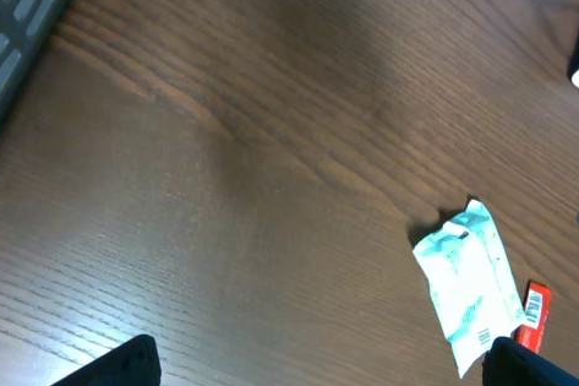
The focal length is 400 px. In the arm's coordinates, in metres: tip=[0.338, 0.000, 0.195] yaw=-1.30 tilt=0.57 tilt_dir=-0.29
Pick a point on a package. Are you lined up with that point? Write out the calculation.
Package: pixel (460, 254)
Going straight down, the gripper lands at: (223, 267)
Offset right in the picture ≈ 0.182 m
Offset up in the picture ≈ 0.011 m
Picture right, in the arm's axes = (cos(yaw), sin(yaw)) = (cos(-1.30), sin(-1.30)) = (0.267, -0.964)
Picture up, in the arm's axes = (-sin(yaw), cos(yaw)) = (0.964, 0.267)
Move = offset right × picture right + offset up × picture up = 0.182 × (0.267, -0.964) + 0.011 × (0.964, 0.267) = (0.059, -0.173) m
Goal = tip + move = (0.338, 0.000) + (0.059, -0.173) = (0.397, -0.173) m
Distance to move = √(0.059² + (-0.173)²) = 0.183 m
Lined up (within 0.02 m)? 0.183 ≥ 0.02, so no
